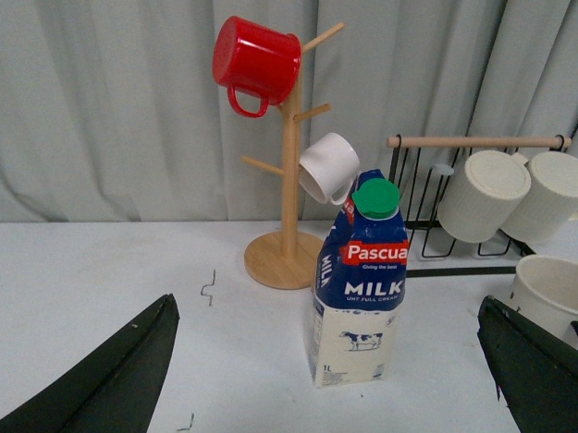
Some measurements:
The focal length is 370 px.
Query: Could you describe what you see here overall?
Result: A milk carton with a green cap stands on a pale surface in front of a wooden mug tree holding a red mug and a white mug. To the right, more white cups sit on and near a dark rack with a wooden bar, and a light curtain hangs behind everything. Two dark gripper fingers reach in from the lower corners.
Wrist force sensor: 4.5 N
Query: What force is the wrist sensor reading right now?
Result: 4.5 N
Query: Tell me the distance from the camera to the spot at pixel 350,114. [inches]
Result: 20.0 inches
Query: What is the distance between the camera and the milk near 360,288 (inches)?
Result: 11.3 inches
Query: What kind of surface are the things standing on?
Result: A white tabletop
